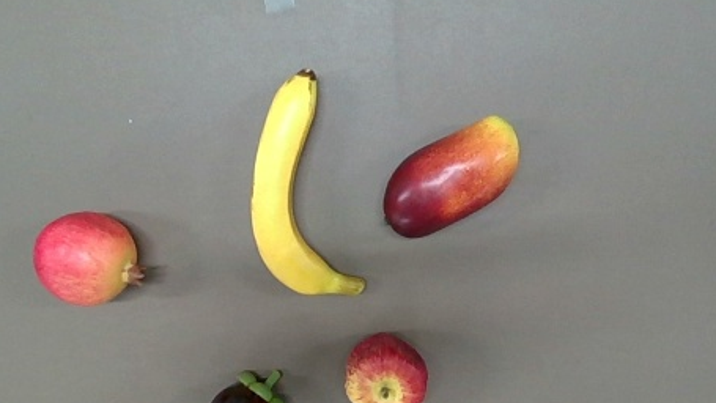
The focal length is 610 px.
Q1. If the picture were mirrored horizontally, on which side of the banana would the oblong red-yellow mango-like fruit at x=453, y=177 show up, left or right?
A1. left

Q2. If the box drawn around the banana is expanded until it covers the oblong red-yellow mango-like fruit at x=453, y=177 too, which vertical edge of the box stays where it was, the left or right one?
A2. left

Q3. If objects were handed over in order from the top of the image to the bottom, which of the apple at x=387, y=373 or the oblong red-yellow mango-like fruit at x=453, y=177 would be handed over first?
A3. the oblong red-yellow mango-like fruit

